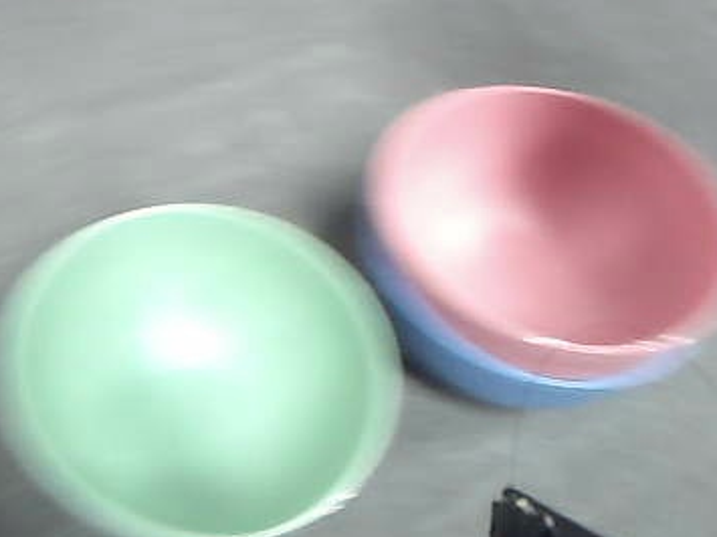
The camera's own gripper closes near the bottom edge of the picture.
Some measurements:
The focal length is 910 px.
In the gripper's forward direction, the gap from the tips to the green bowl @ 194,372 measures 11 inches.
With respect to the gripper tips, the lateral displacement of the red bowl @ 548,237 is 6 inches right.
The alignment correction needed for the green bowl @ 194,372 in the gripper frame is 1 inch left and 4 inches down.
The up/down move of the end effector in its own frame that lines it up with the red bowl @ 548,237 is 2 inches down.
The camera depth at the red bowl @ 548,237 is 19 inches.
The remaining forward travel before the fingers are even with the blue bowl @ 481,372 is 9 inches.
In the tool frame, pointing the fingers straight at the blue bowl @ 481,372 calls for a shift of 4 inches right and 3 inches down.
